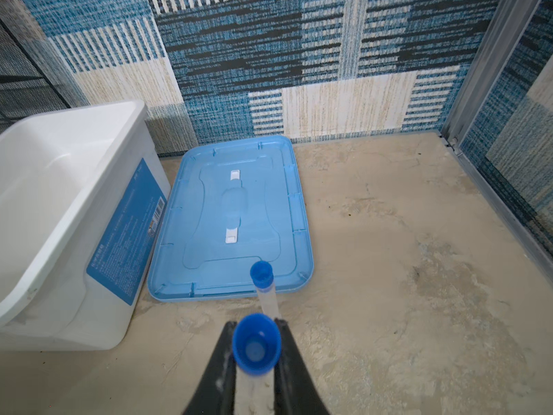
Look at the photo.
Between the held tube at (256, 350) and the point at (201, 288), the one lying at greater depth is the point at (201, 288).
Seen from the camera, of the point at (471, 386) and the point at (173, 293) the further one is the point at (173, 293).
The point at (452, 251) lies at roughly 345 millimetres from the camera.
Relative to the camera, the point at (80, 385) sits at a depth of 269 millimetres.
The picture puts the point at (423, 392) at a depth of 254 millimetres.
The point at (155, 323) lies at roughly 309 millimetres from the camera.
